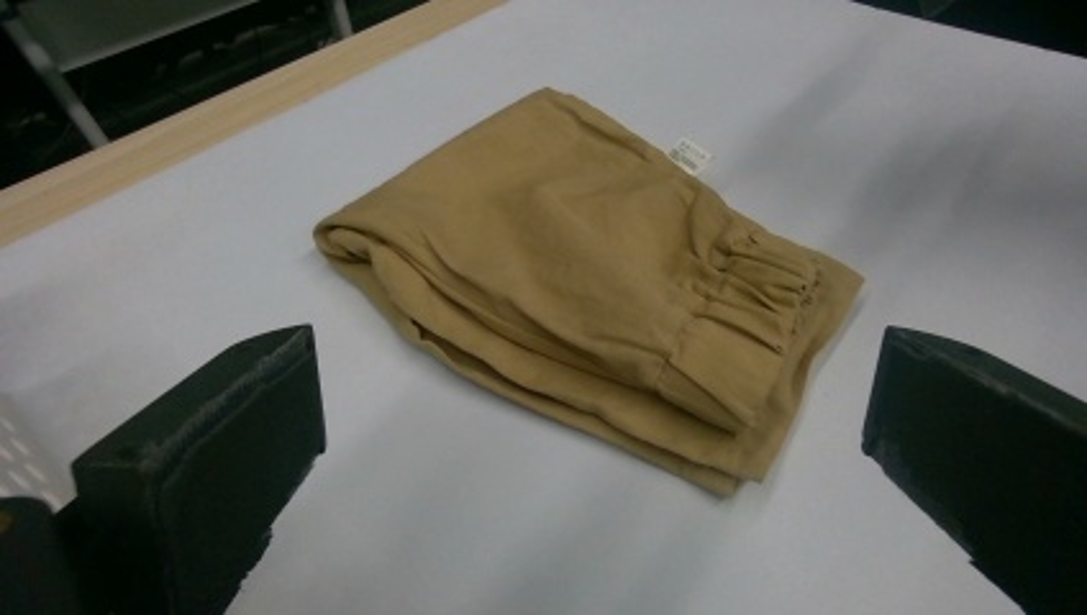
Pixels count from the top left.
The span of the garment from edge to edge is 9in.
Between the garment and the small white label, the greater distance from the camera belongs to the small white label.
